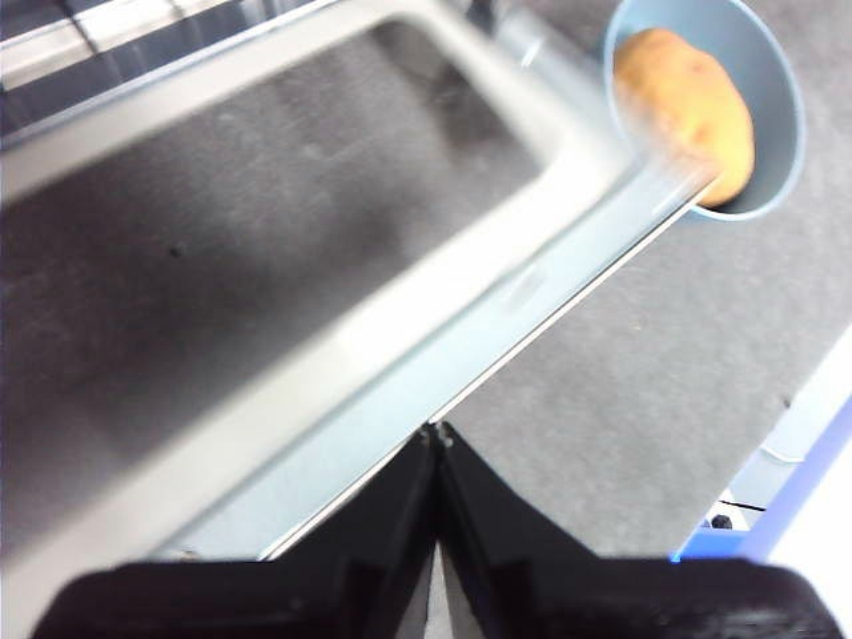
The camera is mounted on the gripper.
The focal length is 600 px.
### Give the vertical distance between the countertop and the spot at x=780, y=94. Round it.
~5 centimetres.

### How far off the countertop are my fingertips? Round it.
~14 centimetres.

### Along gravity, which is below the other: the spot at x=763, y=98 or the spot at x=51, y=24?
The spot at x=763, y=98.

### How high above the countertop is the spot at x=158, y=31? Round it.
~4 centimetres.

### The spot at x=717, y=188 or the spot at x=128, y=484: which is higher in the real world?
The spot at x=717, y=188.

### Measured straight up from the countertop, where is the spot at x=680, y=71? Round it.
~6 centimetres.

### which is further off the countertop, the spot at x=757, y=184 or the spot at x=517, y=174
The spot at x=757, y=184.

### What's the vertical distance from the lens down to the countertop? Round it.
~25 centimetres.

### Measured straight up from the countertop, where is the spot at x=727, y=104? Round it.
~6 centimetres.

